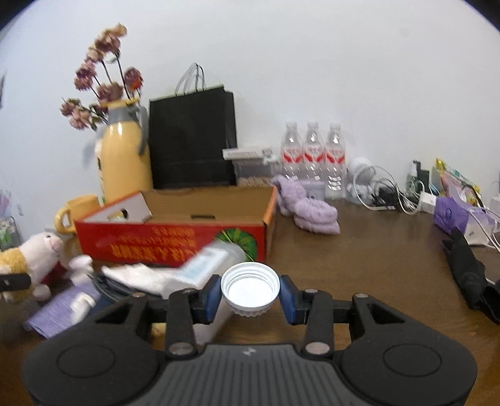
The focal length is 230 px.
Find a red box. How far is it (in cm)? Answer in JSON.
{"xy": [175, 240], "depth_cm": 28.5}
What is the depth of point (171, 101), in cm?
56.7
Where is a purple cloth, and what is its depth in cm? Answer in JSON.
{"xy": [62, 309], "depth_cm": 17.6}
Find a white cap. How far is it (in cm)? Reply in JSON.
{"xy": [250, 289], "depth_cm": 12.6}
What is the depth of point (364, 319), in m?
0.07
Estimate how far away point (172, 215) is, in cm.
52.4
